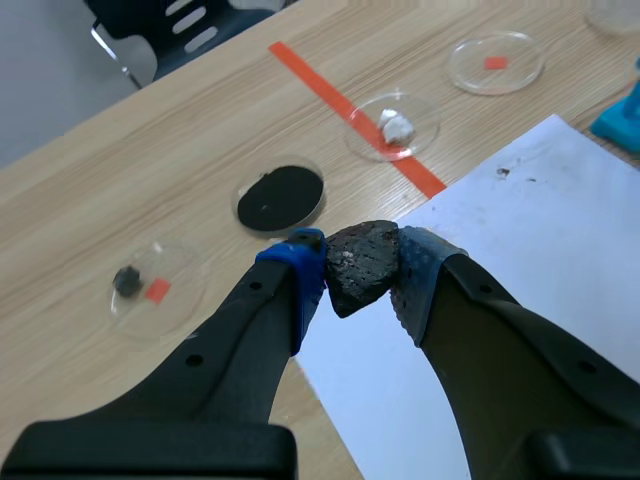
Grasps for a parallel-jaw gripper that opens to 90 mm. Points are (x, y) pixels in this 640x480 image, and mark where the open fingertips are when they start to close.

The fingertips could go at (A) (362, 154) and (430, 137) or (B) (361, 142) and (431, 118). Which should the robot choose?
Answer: B

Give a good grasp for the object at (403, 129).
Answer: [[370, 136], [420, 120]]

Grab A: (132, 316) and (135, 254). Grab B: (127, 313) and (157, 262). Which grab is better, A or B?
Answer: A

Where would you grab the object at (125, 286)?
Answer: [[130, 308], [131, 263]]

